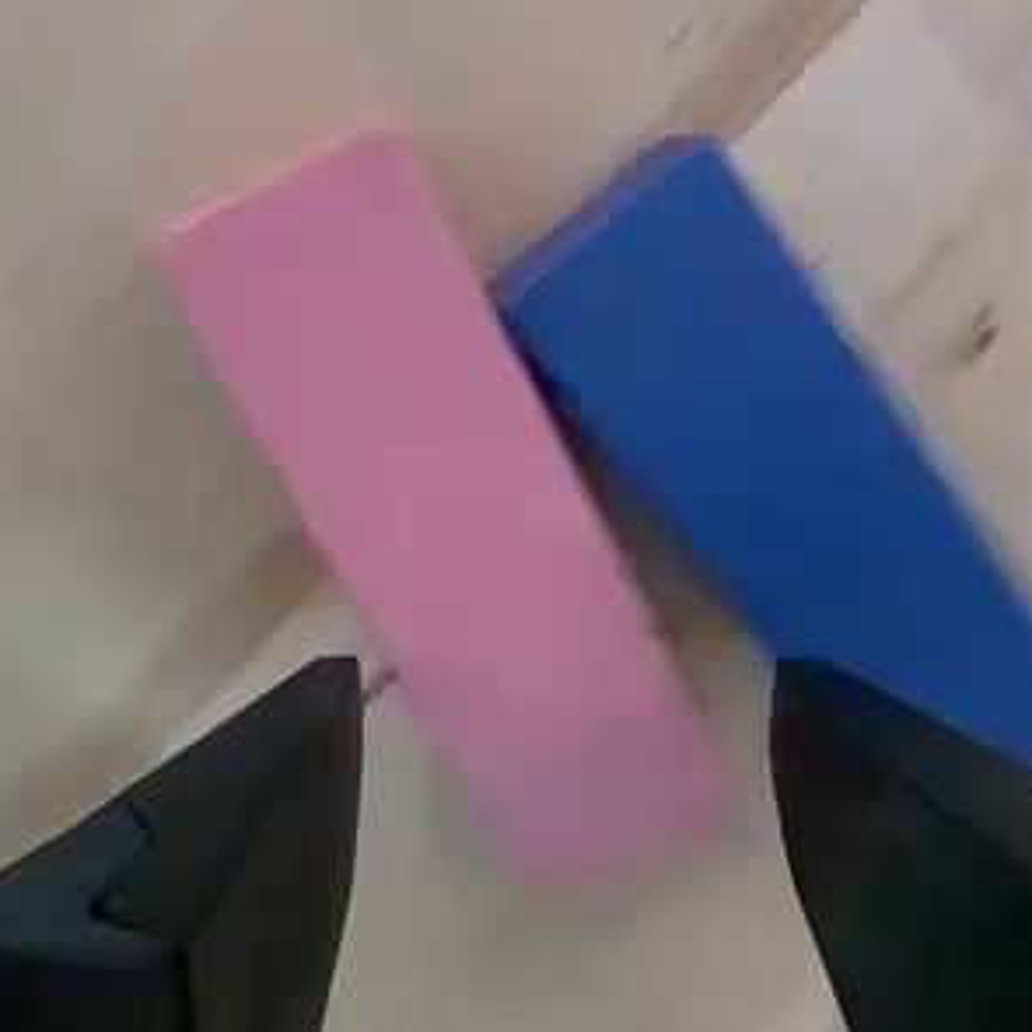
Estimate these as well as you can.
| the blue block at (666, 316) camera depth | 9.7 centimetres |
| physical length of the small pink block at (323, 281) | 6.9 centimetres |
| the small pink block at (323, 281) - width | 2.2 centimetres |
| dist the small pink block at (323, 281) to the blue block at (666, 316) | 2.9 centimetres |
